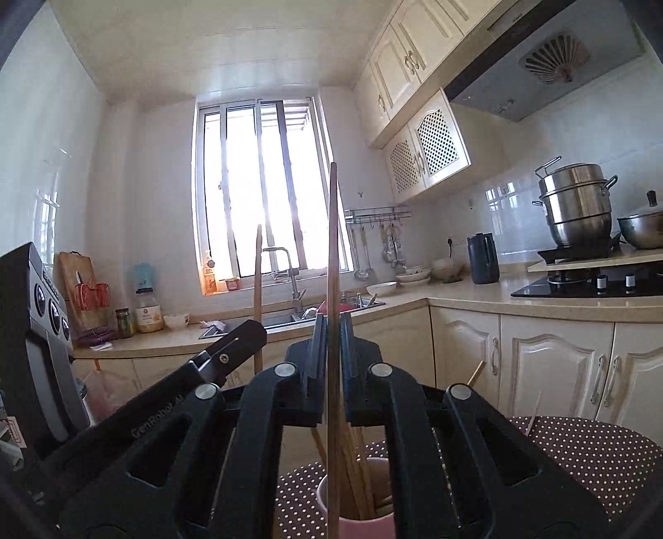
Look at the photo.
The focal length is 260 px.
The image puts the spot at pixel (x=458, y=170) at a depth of 1064 mm.
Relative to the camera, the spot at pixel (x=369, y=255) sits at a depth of 1628 mm.
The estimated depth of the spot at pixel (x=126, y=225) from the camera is 1164 mm.
